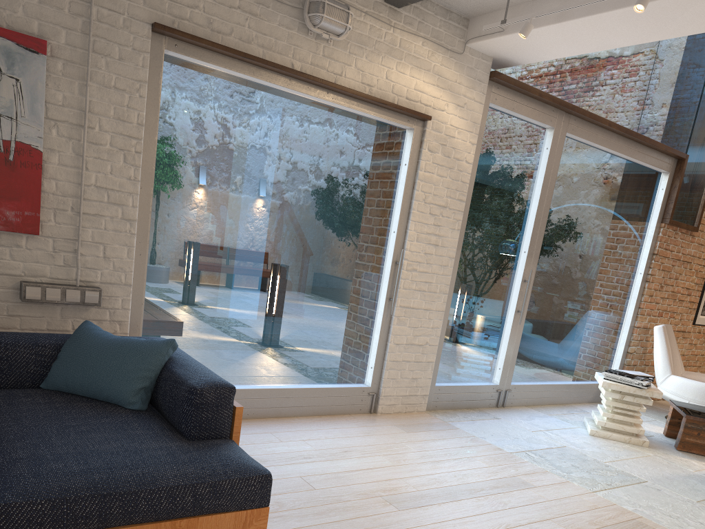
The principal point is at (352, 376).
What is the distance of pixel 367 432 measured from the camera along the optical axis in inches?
174

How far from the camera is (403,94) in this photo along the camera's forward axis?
13.9 ft

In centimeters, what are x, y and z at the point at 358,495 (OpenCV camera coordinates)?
(3, 65, 329)

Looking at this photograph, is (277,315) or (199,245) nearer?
(199,245)

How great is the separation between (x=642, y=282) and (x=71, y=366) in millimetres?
6017

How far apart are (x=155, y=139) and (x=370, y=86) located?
5.03 feet

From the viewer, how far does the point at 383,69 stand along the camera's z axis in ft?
13.5

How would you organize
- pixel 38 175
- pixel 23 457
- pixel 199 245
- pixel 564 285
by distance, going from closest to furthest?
pixel 23 457 < pixel 38 175 < pixel 199 245 < pixel 564 285

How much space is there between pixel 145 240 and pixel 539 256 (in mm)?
3681

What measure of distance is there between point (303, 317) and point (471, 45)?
235cm

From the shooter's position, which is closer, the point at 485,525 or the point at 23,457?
the point at 23,457

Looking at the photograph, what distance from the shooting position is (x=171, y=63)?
344 cm

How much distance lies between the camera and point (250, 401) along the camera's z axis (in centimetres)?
426

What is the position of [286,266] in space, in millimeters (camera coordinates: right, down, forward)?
(-465, -770, 4198)

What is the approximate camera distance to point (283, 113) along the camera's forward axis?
389 cm

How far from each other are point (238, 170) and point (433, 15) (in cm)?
182

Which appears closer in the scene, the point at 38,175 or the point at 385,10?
the point at 38,175

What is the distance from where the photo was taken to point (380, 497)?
130 inches

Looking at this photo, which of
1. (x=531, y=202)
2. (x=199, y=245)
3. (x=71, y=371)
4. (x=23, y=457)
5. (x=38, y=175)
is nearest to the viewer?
(x=23, y=457)

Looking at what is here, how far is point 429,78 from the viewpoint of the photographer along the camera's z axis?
4.34m

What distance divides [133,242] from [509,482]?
108 inches

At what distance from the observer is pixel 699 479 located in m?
4.56

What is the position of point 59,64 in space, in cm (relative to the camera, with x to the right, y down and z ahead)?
(-149, -159, 306)
